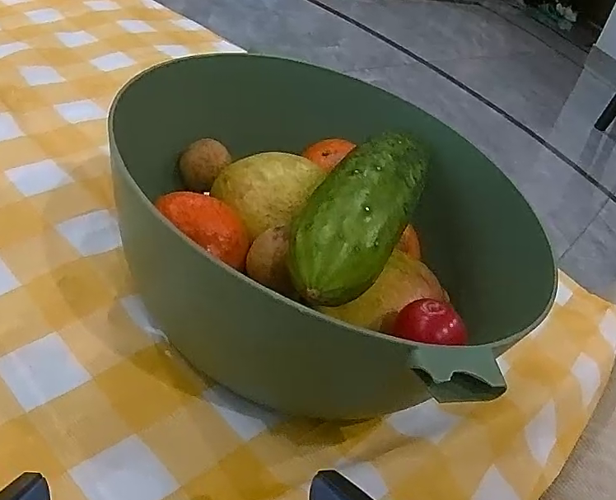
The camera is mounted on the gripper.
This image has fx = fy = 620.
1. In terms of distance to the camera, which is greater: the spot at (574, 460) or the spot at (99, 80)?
The spot at (99, 80)
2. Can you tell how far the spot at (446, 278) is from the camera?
12.4 inches
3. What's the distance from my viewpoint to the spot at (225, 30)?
68.9 inches
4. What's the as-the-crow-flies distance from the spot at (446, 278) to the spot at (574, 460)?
5.3 inches
